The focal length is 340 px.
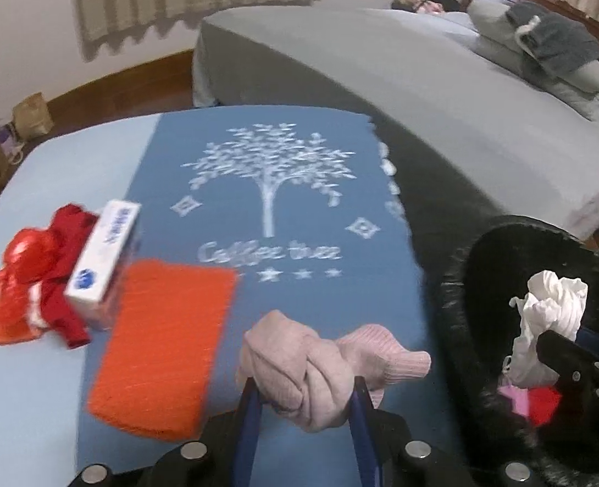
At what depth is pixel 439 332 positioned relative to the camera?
0.255 m

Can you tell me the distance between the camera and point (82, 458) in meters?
0.177

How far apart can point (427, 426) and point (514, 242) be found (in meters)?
0.261

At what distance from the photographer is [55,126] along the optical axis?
1617 millimetres

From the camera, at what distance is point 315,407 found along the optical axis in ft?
0.334

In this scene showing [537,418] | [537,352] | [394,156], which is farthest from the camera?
[394,156]

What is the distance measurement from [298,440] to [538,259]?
375 millimetres

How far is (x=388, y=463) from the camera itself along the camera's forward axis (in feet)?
0.213

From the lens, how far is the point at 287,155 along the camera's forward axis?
1.375 ft

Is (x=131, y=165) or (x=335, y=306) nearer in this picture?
(x=335, y=306)

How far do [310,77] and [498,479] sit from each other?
3.195ft

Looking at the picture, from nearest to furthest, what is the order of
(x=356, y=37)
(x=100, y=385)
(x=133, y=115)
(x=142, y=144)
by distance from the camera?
(x=100, y=385), (x=142, y=144), (x=356, y=37), (x=133, y=115)

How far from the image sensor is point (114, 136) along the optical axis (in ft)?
1.496

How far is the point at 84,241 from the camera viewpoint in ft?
0.835

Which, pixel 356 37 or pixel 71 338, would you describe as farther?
pixel 356 37

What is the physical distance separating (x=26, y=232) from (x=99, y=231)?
0.070 metres

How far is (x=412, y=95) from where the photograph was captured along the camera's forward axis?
2.324ft

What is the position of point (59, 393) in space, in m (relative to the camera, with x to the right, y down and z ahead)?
(-0.205, 0.116, 0.209)

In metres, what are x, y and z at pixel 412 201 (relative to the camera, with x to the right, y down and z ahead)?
(0.245, -0.097, 0.703)

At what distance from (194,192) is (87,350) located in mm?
205

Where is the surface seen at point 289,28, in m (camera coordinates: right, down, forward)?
(-0.040, -0.813, 1.078)

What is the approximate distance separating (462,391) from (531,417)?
0.221 m

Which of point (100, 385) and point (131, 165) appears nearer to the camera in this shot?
point (100, 385)
